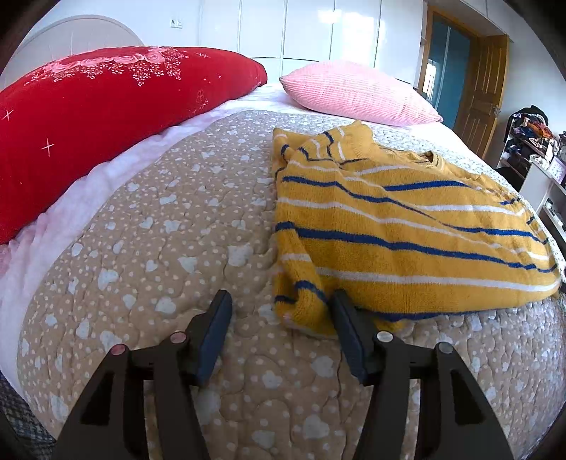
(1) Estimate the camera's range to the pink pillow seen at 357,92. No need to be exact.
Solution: around 37 cm
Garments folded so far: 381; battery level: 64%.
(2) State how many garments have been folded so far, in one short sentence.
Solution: So far, 381 garments have been folded.
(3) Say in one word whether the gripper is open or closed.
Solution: Open
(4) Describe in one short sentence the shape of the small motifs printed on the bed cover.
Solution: The small motifs on the bed cover are heart-shaped.
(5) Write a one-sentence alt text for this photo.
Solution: A robot gripper reaches toward a striped yellow garment lying on a bed with pillows behind it.
